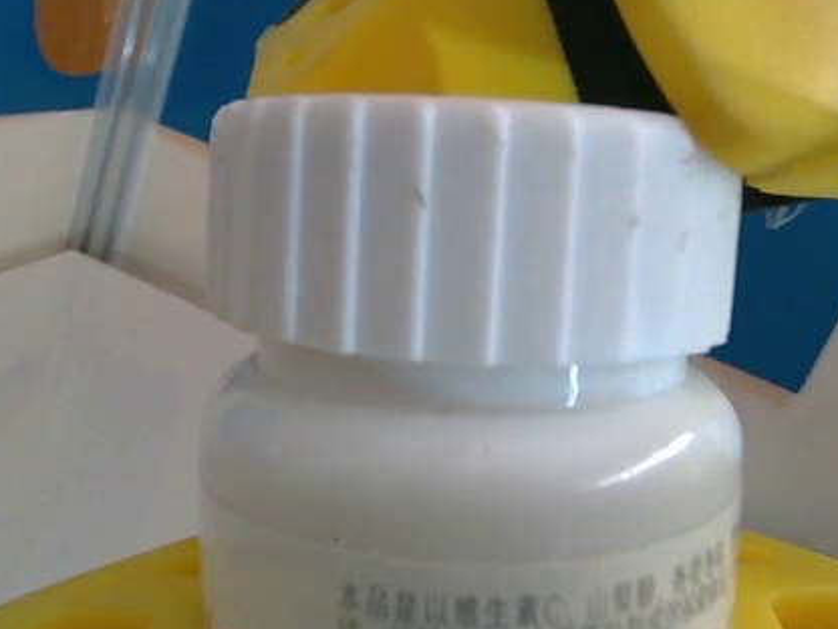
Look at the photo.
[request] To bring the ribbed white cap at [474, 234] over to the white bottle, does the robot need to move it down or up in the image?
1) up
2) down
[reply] 2
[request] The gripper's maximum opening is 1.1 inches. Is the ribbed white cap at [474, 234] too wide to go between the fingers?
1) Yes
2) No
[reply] 2
